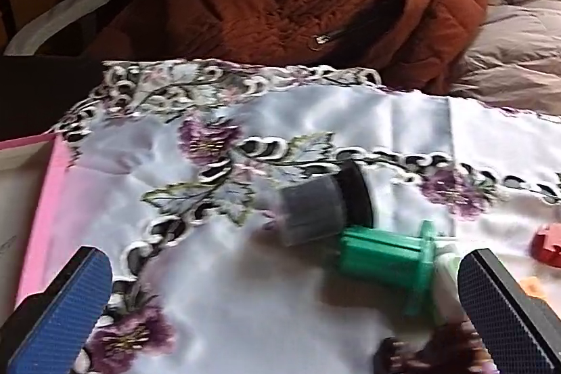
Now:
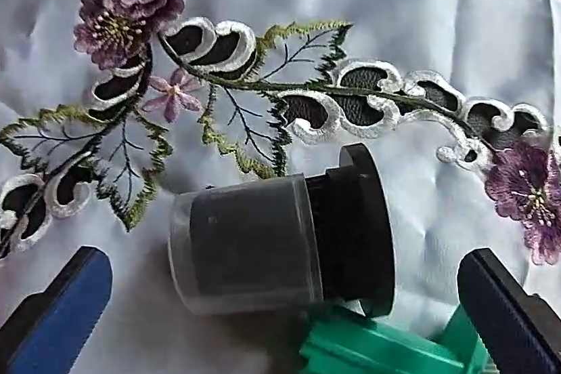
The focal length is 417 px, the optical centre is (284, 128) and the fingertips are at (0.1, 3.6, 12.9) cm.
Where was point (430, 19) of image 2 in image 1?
[377, 123]
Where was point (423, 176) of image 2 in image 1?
[385, 192]
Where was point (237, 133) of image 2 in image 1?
[287, 182]
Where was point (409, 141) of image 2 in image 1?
[374, 177]
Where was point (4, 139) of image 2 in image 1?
[146, 199]
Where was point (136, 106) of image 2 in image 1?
[229, 177]
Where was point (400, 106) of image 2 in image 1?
[367, 162]
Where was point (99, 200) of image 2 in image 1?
[220, 215]
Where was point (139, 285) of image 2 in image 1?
[247, 250]
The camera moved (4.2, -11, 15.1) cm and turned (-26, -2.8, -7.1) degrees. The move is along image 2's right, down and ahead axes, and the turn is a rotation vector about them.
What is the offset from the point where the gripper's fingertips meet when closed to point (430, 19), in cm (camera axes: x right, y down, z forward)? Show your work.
Match in image 1: (377, 123)
Lens distortion: too large to triangulate
Depth by eye ≈ 21.3 cm
Right of the camera ≈ 8.0 cm
Down from the camera ≈ -6.0 cm
Offset = (right, down, depth) − fingertips = (8.0, -6.0, 21.3) − (0.1, 3.6, 12.9) = (7.9, -9.6, 8.4) cm
Between the fingers? no
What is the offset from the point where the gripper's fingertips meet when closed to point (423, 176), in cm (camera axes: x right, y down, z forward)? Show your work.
Match in image 1: (385, 192)
Lens distortion: small
Without the rotation = (385, 192) rotated by (26, 2.8, 7.1) degrees = (413, 13)
Disparity in y = 13 − 176 = -163 px
Pixels from centre = 13 − 128 = -115 px
Depth = (focal length × move down − pixels from centre × move ahead) ÷ disparity = (417 × (-11) − (-115) × 15.1) ÷ (-163) = (-4587 − (-1736.5)) ÷ (-163) = -2850.5 ÷ (-163) = 17.5 cm
Right of the camera ≈ 6.1 cm
Down from the camera ≈ 2.1 cm
Offset = (right, down, depth) − fingertips = (6.1, 2.1, 17.5) − (0.1, 3.6, 12.9) = (6.0, -1.5, 4.6) cm
Between the fingers? no
